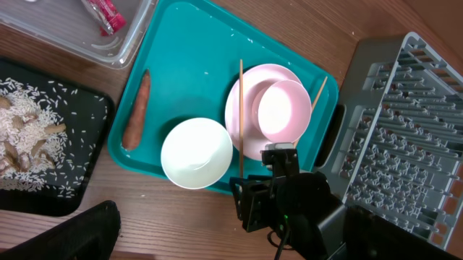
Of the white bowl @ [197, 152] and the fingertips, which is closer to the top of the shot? The white bowl @ [197, 152] is nearer the top of the shot than the fingertips.
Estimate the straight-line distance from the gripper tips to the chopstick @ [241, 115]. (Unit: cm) The gap is 33.2 cm.
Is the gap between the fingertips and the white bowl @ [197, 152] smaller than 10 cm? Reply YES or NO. NO
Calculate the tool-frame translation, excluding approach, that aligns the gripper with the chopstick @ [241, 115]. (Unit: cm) To center the chopstick @ [241, 115] on the tool axis, the gripper moves 1.7 cm right and 8.9 cm down.
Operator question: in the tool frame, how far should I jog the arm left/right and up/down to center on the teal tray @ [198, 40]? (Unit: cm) Move the gripper 5.7 cm left and 3.5 cm up.
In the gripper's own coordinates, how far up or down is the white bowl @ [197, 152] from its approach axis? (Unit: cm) The gripper should go 14.0 cm down.
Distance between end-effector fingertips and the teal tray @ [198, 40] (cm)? I estimate 35.7 cm.
